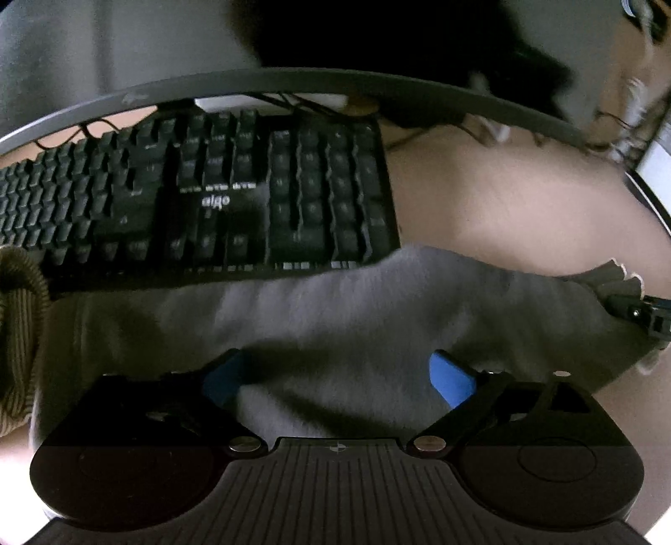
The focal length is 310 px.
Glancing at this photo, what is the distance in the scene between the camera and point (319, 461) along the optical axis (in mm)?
56

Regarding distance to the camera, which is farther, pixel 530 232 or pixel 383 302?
pixel 530 232

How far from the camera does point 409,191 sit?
25.5cm

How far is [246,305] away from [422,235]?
0.139 meters

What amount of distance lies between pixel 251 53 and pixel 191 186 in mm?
93

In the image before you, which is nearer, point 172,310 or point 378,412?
point 378,412

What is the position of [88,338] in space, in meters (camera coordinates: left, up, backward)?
(0.150, -0.038, -0.143)

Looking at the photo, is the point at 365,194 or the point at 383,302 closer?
the point at 383,302

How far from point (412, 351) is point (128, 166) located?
21.5 cm

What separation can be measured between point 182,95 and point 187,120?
0.096ft

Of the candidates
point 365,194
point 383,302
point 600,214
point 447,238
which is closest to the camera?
point 383,302

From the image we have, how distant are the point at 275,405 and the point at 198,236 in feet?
0.344

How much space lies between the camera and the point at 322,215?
0.178 meters

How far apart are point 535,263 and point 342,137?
186mm

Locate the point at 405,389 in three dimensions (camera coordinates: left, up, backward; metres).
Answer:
(-0.032, -0.052, -0.135)

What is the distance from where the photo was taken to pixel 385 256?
17.6 centimetres

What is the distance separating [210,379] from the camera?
3.99 inches

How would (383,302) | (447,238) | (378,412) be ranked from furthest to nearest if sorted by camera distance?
1. (447,238)
2. (383,302)
3. (378,412)

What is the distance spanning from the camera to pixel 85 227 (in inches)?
6.17

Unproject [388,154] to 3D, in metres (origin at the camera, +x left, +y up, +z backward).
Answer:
(-0.050, 0.116, -0.285)

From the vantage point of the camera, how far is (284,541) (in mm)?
35

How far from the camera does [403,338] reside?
0.146 metres

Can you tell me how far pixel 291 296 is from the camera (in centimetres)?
16.1
